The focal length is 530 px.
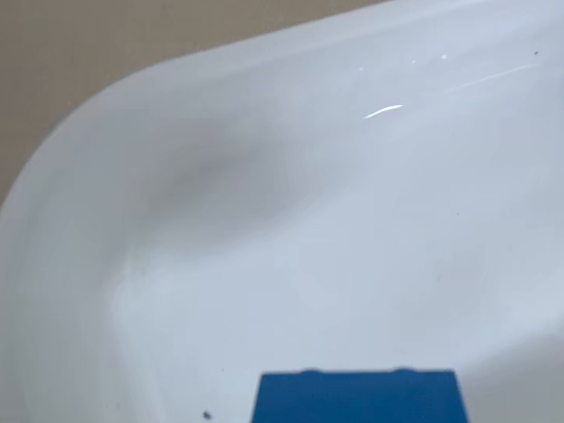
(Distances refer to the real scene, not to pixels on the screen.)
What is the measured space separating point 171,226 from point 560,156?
0.459ft

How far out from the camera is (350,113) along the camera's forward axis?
166 mm

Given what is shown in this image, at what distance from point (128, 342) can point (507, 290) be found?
127 mm

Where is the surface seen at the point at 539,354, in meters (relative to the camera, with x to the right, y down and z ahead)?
(0.097, 0.050, 0.184)

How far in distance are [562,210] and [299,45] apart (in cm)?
13.2

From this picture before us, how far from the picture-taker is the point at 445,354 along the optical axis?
178 mm

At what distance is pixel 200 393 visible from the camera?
0.163 metres

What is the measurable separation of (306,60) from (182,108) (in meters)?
0.027

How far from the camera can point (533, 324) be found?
184 millimetres

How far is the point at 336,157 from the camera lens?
0.561 feet

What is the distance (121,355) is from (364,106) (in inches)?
3.92

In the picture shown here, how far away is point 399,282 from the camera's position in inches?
6.92

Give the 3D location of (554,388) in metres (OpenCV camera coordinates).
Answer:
(0.103, 0.063, 0.184)

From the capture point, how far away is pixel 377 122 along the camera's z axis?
0.172 m

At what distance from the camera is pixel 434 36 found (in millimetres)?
124

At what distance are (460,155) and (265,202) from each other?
71 mm

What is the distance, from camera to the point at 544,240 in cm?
18.4

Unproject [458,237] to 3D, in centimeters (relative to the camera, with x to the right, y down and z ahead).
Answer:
(6.3, 0.9, 17.9)
